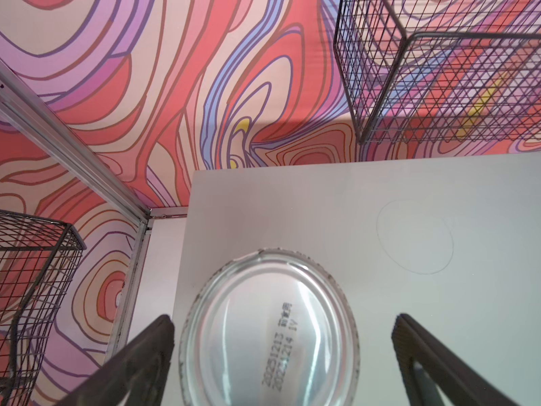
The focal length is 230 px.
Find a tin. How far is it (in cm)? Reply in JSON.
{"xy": [269, 330], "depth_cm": 8.4}
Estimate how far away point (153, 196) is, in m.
0.566
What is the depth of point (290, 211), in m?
0.192
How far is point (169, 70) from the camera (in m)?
0.328
